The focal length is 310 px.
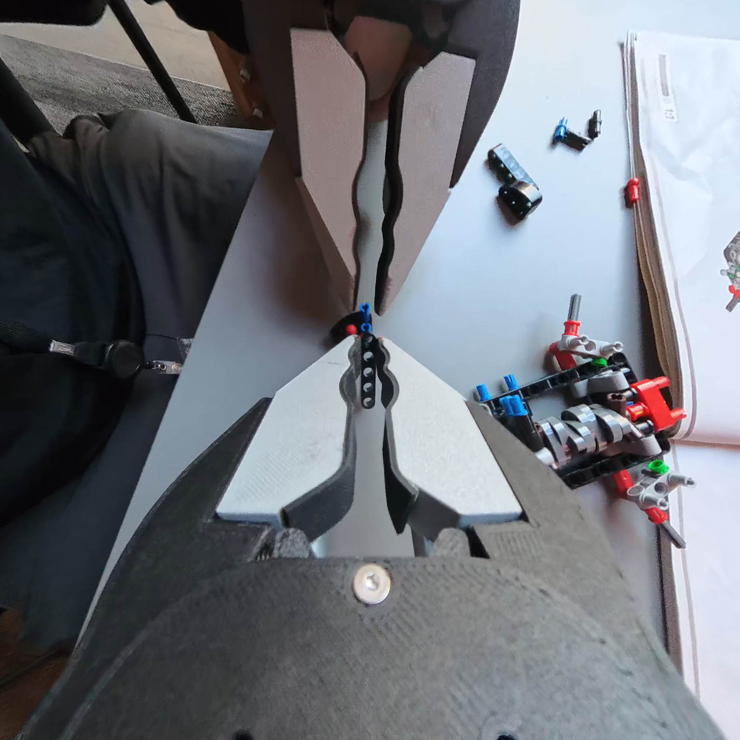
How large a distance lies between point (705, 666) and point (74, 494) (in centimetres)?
41.5

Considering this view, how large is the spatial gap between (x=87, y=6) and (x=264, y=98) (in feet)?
2.60

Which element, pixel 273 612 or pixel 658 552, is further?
pixel 658 552

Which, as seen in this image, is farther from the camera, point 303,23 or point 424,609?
point 303,23

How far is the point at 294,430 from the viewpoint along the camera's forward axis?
84 millimetres

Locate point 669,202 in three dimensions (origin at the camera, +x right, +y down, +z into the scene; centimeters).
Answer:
(17.5, -9.7, 18.1)

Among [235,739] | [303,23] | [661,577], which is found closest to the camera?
[235,739]

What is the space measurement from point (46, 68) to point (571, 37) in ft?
5.36

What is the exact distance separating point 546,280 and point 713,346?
87 mm

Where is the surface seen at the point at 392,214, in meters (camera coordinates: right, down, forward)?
(0.010, -0.066, 0.132)

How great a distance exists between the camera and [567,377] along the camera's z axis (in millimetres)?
163

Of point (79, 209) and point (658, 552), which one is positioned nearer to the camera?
point (658, 552)

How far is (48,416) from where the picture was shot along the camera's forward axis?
20.9 cm

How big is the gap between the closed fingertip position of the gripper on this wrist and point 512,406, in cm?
7.1

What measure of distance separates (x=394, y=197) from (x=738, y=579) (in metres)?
0.25

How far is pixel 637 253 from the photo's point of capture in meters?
0.18

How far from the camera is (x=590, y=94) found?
0.659 ft

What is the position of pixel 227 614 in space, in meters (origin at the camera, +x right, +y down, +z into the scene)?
(-0.021, 0.036, 0.046)

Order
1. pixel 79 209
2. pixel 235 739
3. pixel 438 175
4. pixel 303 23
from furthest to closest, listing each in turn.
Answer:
1. pixel 79 209
2. pixel 438 175
3. pixel 303 23
4. pixel 235 739

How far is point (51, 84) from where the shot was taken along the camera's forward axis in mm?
1008

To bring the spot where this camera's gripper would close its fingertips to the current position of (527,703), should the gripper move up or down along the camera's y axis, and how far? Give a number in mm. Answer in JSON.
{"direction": "down", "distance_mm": 56}

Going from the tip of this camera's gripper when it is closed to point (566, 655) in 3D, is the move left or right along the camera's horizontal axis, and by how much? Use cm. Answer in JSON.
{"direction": "right", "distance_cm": 2.7}

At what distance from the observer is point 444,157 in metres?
0.12

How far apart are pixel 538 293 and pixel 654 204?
8.4 cm

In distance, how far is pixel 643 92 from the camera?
0.20 metres

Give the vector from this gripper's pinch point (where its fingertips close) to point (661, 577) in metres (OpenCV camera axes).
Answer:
(0.148, 0.119, 0.005)

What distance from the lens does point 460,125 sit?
0.12 meters
